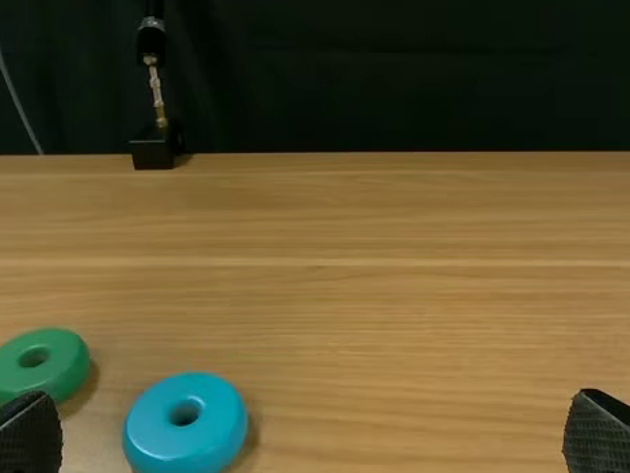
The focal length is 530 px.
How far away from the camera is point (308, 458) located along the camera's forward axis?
26.9 cm

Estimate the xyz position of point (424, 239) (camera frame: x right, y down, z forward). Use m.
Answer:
(0.093, 0.002, 0.447)

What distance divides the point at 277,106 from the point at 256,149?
2.79 inches

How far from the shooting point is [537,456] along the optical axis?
267 millimetres

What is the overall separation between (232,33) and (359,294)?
0.429 meters

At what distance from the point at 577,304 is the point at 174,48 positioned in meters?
0.560

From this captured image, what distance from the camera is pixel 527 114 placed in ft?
2.214

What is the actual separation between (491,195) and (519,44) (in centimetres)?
24.1

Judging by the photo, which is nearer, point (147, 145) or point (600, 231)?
point (600, 231)

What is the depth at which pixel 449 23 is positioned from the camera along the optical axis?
0.627 meters

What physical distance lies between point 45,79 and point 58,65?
0.031 meters

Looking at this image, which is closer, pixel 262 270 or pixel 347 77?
pixel 262 270

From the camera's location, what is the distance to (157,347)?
34.2 cm

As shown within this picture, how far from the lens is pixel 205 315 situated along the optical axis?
369 mm

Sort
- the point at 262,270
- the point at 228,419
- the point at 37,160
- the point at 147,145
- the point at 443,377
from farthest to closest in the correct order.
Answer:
the point at 37,160
the point at 147,145
the point at 262,270
the point at 443,377
the point at 228,419

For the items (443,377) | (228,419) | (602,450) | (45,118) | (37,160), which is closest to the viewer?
(602,450)

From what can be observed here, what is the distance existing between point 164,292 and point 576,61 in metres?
0.556

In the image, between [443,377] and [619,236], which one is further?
[619,236]

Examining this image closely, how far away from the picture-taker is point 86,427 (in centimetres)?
28.9

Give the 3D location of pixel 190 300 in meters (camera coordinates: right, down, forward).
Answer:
(-0.091, 0.046, 0.385)

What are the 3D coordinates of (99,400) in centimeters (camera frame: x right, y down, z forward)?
(-12.6, 9.6, 30.5)

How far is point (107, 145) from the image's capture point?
0.744m

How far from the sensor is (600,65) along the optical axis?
0.635 m
